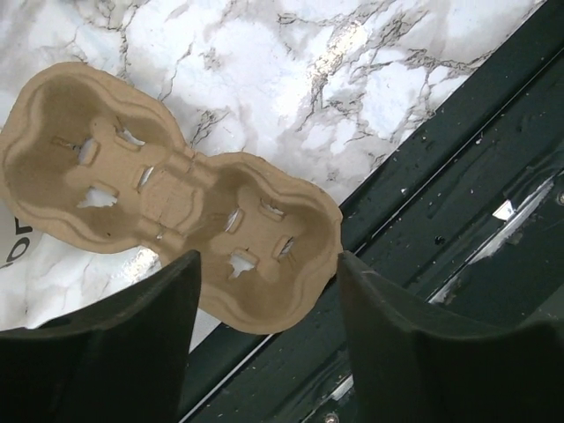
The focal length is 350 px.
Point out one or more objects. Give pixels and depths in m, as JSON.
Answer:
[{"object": "cup carrier", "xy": [168, 198], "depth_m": 0.210}]

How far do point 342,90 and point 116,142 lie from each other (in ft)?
0.549

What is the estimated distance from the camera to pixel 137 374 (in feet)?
0.261

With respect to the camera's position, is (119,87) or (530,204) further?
(530,204)

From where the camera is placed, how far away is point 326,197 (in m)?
0.203

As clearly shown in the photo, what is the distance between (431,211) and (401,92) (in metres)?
0.091

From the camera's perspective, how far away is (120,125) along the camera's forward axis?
0.235 metres

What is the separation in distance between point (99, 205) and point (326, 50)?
20.2 cm

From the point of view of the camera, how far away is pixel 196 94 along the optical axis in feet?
0.824

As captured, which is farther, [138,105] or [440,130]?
[440,130]

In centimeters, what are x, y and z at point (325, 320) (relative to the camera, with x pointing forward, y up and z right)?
(26.2, -8.0, 3.1)

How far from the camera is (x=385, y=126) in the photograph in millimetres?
252

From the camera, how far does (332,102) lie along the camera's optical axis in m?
0.251

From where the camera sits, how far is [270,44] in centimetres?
24.8

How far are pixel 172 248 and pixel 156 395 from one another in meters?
0.135

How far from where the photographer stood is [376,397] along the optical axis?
83 mm

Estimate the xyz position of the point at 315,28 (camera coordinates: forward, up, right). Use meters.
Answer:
(0.248, 0.135, 0.023)

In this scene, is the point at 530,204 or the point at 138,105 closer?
the point at 138,105
